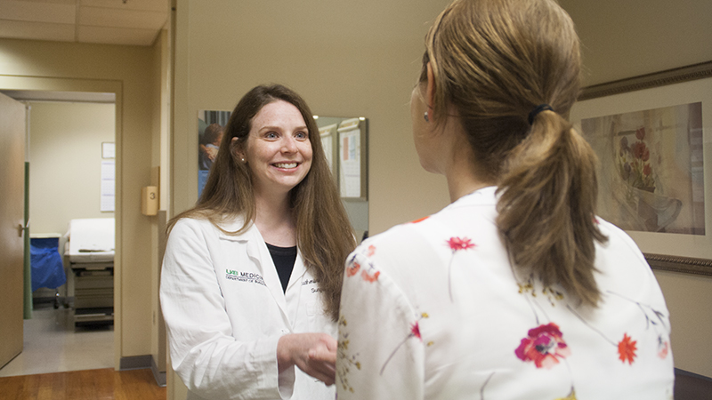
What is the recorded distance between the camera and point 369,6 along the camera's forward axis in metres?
3.01

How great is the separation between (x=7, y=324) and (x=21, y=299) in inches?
13.1

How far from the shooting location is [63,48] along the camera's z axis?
4.91m

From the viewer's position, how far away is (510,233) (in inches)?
26.1

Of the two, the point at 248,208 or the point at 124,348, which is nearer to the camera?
the point at 248,208

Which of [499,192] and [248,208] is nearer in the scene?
[499,192]

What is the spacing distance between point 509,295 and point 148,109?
16.2ft

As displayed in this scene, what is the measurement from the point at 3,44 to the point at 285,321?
15.1 ft

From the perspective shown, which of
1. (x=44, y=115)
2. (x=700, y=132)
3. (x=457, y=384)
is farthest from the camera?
(x=44, y=115)

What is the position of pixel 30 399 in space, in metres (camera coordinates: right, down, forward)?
(-2.39, 1.47, 4.12)

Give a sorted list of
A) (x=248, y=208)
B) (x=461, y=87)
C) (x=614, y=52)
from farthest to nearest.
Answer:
(x=614, y=52), (x=248, y=208), (x=461, y=87)

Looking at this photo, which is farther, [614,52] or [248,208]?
[614,52]

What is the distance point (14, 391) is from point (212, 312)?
3.82 metres

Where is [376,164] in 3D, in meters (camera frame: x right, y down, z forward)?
(0.11, -0.19, 3.03)

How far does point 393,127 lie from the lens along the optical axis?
3.07 m

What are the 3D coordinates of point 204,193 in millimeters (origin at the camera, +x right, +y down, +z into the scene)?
(-484, -21, 1793)

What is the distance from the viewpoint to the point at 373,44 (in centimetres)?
302

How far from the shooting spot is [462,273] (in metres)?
0.64

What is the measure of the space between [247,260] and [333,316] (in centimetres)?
29

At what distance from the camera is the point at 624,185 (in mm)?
2830

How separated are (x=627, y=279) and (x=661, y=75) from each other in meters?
2.29

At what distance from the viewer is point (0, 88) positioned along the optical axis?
4781 millimetres

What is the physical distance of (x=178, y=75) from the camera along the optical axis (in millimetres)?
2662
